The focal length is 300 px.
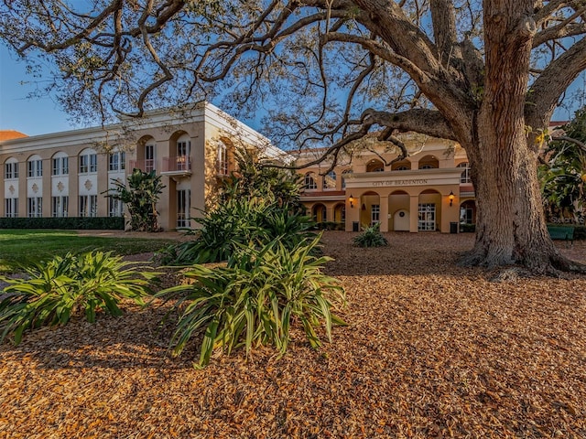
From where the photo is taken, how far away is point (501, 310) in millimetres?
3590

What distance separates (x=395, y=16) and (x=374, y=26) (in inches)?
21.8

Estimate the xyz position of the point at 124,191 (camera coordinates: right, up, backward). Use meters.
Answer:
(-10.19, 1.69, -18.28)

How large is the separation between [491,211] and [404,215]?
18.3 metres

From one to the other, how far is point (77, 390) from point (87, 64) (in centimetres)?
725

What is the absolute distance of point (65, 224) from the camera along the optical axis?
922 inches

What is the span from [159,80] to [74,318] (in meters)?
6.32

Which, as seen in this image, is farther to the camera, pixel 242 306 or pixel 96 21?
pixel 96 21

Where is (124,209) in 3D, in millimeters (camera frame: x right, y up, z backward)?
(-11945, 683, -21422)

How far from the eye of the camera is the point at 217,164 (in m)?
20.4

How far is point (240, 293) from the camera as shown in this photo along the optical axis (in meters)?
3.04

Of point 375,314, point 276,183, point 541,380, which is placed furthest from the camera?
point 276,183

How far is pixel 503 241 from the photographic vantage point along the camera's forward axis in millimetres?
5656

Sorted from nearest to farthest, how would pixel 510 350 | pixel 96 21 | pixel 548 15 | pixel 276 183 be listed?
pixel 510 350, pixel 548 15, pixel 96 21, pixel 276 183

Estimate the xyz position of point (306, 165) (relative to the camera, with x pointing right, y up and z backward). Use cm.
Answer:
(38, 152, -858)

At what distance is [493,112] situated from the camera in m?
5.28

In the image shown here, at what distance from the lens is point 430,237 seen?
49.8 feet

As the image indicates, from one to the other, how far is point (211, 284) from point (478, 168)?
577cm

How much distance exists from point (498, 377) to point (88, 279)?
434 cm

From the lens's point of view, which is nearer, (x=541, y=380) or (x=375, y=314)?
(x=541, y=380)

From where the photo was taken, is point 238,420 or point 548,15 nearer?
point 238,420

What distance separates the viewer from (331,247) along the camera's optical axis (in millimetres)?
10516

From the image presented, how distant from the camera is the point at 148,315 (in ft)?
11.6
